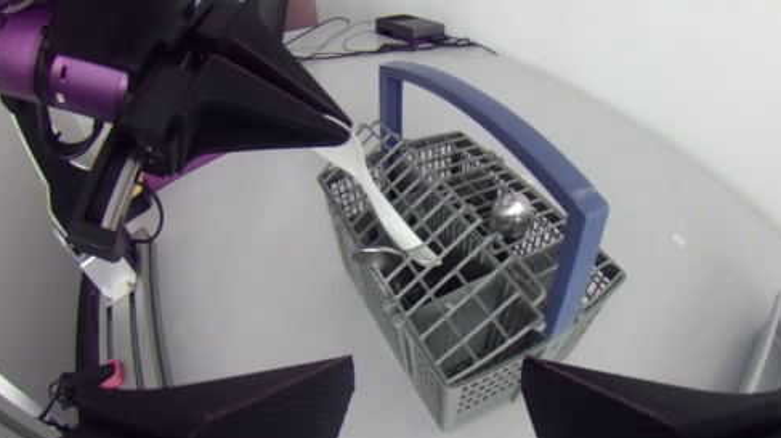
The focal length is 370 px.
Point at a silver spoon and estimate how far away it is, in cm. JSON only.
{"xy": [509, 212], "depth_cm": 23.7}
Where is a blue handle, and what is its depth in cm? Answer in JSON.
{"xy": [497, 129], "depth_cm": 16.7}
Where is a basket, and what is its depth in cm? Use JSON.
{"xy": [489, 323], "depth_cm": 20.6}
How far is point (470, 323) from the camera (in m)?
0.21
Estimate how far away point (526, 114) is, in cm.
62.9
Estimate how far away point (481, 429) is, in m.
0.28
